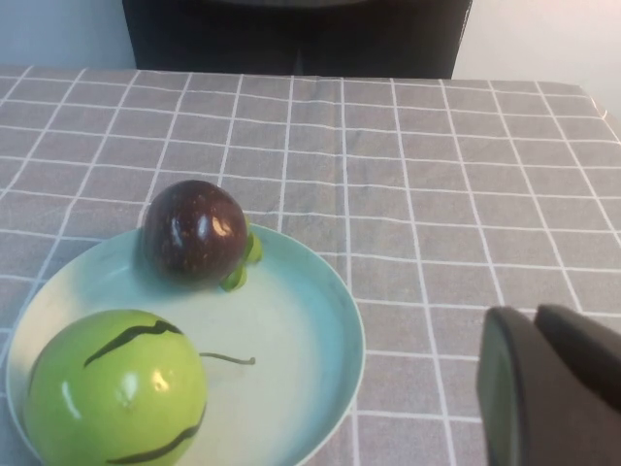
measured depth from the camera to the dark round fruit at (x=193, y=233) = 33.3 centimetres
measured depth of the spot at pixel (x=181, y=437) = 23.7 centimetres
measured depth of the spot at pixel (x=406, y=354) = 34.4 centimetres
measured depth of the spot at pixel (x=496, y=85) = 62.1 centimetres
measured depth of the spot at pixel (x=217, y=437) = 29.3 centimetres
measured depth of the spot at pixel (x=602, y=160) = 52.9 centimetres
